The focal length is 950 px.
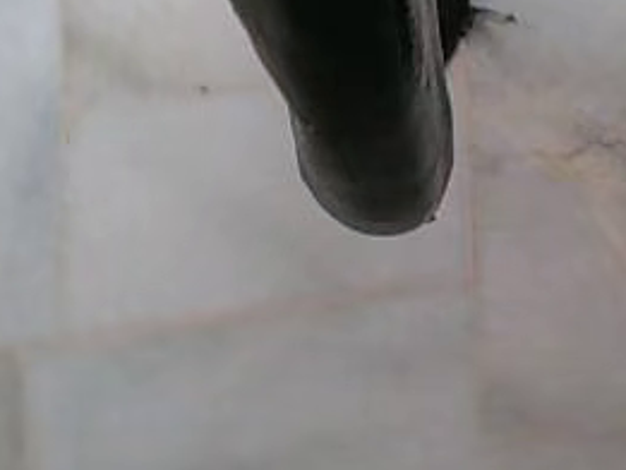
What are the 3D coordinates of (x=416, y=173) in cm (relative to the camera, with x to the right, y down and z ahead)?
(1.0, -0.6, 8.7)

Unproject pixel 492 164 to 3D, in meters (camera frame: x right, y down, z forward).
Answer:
(0.121, -0.048, 0.629)

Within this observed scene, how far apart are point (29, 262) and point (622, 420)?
40.5cm

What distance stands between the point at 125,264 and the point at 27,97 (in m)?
0.122

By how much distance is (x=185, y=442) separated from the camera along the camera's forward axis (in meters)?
0.635

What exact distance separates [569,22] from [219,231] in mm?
273

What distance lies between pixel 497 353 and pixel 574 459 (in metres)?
0.092

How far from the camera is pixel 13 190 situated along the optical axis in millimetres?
636

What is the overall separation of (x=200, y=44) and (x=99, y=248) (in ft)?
0.479

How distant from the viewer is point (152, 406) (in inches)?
25.00

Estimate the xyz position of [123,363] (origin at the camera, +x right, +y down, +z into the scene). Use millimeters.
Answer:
(-118, 82, 636)

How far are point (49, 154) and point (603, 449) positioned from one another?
41.4cm

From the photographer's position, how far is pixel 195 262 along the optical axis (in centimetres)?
63.3

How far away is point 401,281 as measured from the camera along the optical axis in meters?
0.631

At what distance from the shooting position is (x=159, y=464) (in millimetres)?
635

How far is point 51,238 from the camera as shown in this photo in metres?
0.636

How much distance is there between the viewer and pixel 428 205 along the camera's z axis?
0.316 feet

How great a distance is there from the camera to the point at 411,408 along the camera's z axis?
0.630 metres
